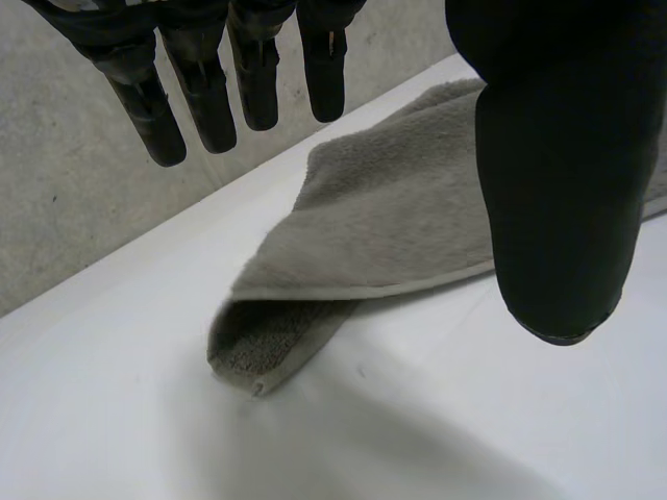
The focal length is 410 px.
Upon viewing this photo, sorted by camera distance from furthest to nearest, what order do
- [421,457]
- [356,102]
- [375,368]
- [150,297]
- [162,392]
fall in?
[356,102] → [150,297] → [162,392] → [375,368] → [421,457]

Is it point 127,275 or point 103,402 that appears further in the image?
point 127,275

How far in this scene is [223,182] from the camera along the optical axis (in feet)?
2.228

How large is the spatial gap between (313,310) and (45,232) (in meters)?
0.482

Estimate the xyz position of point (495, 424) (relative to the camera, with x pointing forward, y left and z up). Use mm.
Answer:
(158, -63, -67)

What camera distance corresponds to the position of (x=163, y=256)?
484 mm

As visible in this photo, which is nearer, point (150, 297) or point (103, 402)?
point (103, 402)

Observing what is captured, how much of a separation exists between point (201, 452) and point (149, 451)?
1.41 inches

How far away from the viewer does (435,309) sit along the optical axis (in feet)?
0.735

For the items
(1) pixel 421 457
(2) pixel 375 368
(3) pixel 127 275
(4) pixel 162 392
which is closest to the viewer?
(1) pixel 421 457

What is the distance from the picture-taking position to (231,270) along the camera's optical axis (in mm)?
373

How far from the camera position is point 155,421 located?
0.233 meters

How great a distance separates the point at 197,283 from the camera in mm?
374

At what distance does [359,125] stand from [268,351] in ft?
1.870

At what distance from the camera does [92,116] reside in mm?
553

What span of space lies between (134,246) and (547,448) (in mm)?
563

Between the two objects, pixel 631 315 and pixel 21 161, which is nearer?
pixel 631 315

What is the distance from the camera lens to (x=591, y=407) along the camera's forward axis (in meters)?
0.153

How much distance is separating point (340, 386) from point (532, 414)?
8.6 cm

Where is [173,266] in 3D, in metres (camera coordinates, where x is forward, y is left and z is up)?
(0.442, 0.174, -0.014)

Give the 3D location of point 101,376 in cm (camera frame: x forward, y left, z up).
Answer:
(30.0, 17.2, -9.1)

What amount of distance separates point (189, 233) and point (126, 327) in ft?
0.623

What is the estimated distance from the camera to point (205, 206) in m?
0.608
